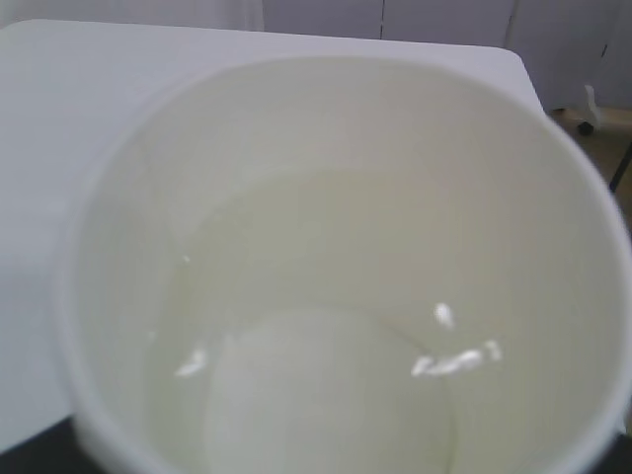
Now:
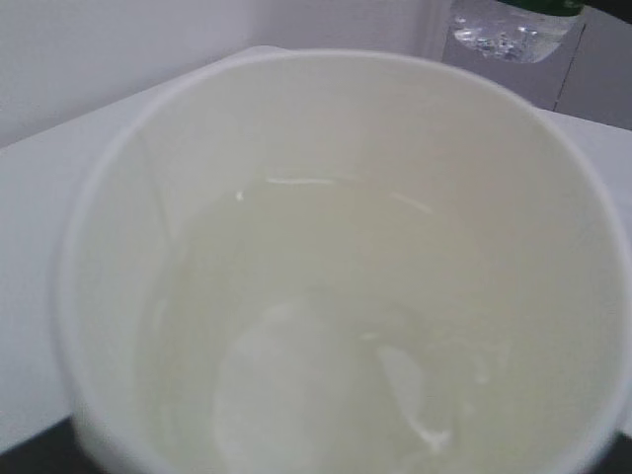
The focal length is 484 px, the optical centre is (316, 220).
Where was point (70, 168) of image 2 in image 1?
out of view
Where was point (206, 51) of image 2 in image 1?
out of view
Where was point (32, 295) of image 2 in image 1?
out of view
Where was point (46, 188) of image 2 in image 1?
out of view
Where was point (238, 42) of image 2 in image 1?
out of view
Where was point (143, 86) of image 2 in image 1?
out of view
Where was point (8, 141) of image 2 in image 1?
out of view
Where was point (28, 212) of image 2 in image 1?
out of view
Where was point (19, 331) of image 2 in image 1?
out of view
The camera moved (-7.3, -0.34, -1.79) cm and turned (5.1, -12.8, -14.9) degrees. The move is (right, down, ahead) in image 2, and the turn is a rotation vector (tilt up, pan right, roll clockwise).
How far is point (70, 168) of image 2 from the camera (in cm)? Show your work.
Same point in image 1: out of view, so can't triangulate
Depth by eye ≈ 38.8 cm
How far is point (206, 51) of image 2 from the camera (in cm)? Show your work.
Same point in image 1: out of view, so can't triangulate
Depth by eye ≈ 60.5 cm
